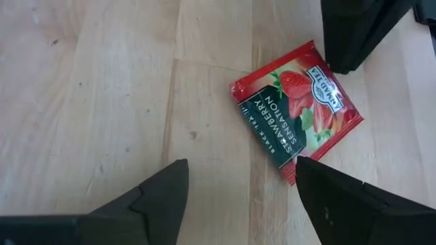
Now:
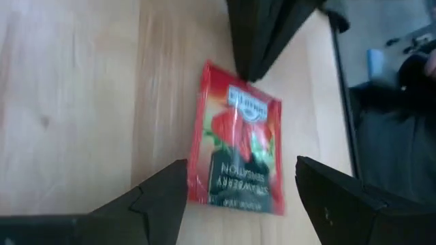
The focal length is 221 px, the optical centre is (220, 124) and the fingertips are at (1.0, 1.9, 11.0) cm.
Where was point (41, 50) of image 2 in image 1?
[190, 85]
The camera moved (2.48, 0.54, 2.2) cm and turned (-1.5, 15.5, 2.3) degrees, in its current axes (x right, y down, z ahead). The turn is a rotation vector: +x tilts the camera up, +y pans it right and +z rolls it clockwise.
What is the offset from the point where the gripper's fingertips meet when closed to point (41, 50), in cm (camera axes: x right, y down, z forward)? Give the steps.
Match in image 1: (190, 85)
Lens distortion: small
With the camera's turn undone = (190, 85) rotated by (1.5, -15.5, -2.3) degrees = (123, 78)
Parallax in x = 123 - 41 = 82 px
Pixels from centre = 123 - 220 = -97 px
Depth = (focal length * move right - pixels from centre * move ahead) / parallax = (221 * 2.48 - (-97) * 2.2) / 82 = (548.08 - (-213.4)) / 82 = 761.48 / 82 = 9.3 cm
Right of the camera = (x - centre x) * depth / focal length = (41 - 220) * 9.3 / 221 = -7.5 cm
Down from the camera = (y - centre y) * depth / focal length = (50 - 124) * 9.3 / 221 = -3.1 cm
From the fingertips = (right, down, depth) - fingertips = (-7.5, -3.1, 9.3) - (1.0, 1.9, 11.0) = (-8.5, -5.0, -1.7) cm
Between the fingers? no
